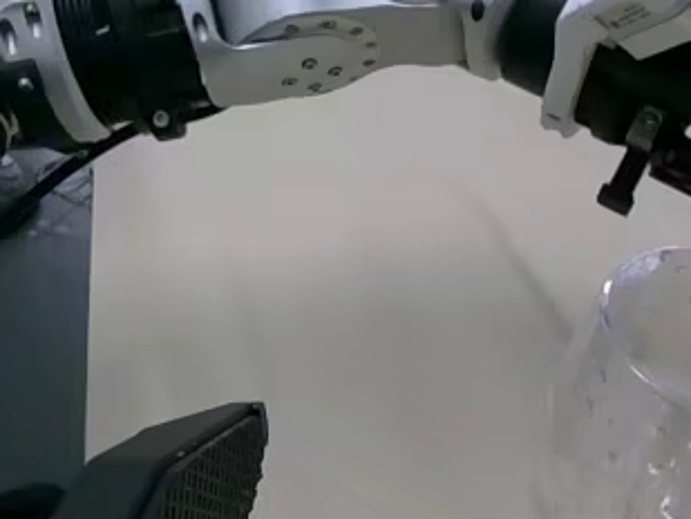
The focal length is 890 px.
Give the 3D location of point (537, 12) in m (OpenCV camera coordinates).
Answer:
(0.062, -0.079, 0.283)

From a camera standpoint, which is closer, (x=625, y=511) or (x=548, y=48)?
(x=625, y=511)

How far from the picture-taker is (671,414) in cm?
18.7

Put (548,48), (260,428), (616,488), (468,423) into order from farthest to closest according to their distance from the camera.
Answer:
(468,423) > (548,48) > (616,488) > (260,428)

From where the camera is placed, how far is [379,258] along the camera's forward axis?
19.34 inches

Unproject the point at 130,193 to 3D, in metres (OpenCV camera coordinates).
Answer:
(-0.125, -0.038, 0.549)

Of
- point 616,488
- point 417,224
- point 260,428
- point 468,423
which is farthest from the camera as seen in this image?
point 417,224

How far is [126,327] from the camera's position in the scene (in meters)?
0.450

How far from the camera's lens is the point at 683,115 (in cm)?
27.1

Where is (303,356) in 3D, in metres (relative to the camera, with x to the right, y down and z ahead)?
(-0.019, 0.047, 0.428)

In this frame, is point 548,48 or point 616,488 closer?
point 616,488

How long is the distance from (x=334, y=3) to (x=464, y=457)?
19.4cm

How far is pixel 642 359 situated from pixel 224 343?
0.896 feet

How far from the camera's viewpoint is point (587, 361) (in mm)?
205

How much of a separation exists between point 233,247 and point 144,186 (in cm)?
8.5

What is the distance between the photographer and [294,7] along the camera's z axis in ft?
0.967

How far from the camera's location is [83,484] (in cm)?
7.7

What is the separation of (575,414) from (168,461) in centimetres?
14.9

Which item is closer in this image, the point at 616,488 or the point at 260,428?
the point at 260,428

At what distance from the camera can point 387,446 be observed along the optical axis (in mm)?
381

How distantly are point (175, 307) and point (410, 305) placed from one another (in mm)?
119

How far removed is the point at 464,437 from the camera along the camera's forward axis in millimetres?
383

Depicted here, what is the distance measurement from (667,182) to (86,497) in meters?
0.254
